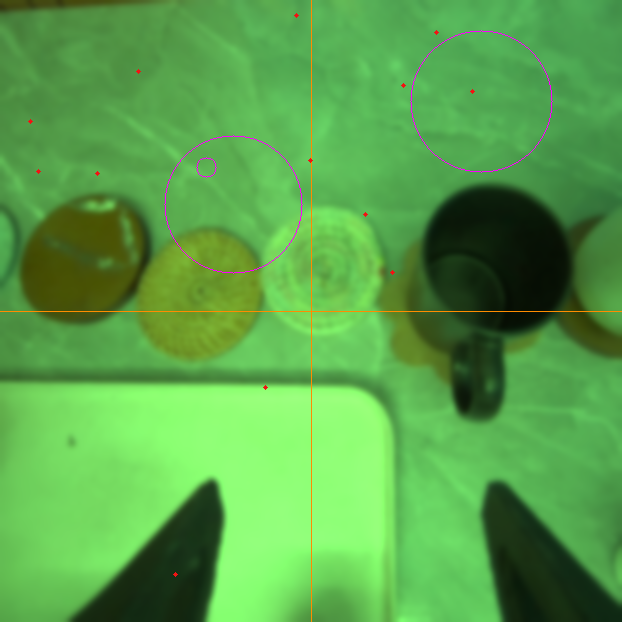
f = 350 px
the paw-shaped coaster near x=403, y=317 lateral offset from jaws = 1.5 in to the right
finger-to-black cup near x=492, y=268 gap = 8.8 in
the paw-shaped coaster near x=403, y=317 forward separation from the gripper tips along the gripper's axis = 7.2 in
